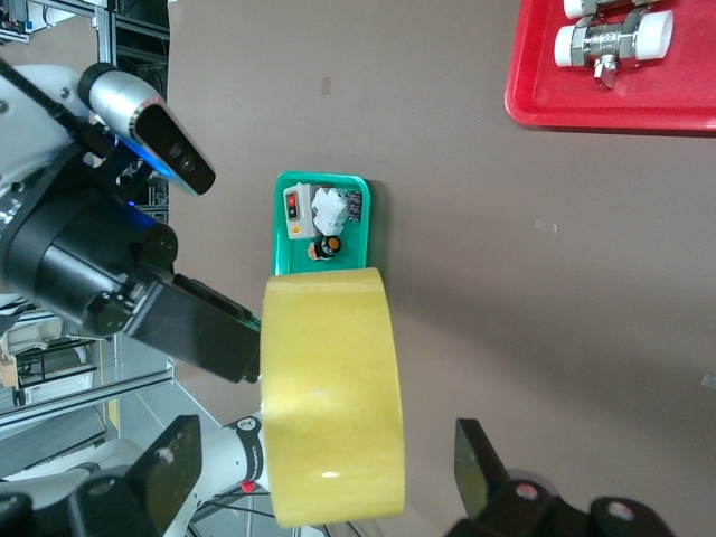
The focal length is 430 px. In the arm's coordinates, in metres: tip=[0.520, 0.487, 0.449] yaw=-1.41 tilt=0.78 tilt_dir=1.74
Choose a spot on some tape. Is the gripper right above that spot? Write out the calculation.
Tape: at (330, 392)
Where the gripper would land: (332, 427)
Error right in the picture ≈ 0.010 m
Error up in the picture ≈ 0.021 m
Picture right, in the arm's axes = (cos(yaw), sin(yaw)) = (cos(-1.41), sin(-1.41)) = (0.160, -0.987)
Picture up, in the arm's axes = (-sin(yaw), cos(yaw)) = (0.987, 0.160)
Move = error right · picture right + error up · picture up = 0.010 · (0.160, -0.987) + 0.021 · (0.987, 0.160) = (0.022, -0.007) m
Target = tip + move = (0.520, 0.487) + (0.022, -0.007) = (0.542, 0.480) m
Length of the move = √(0.022² + (-0.007)²) = 0.023 m
Lined up (within 0.02 m)? 0.023 ≥ 0.02, so no
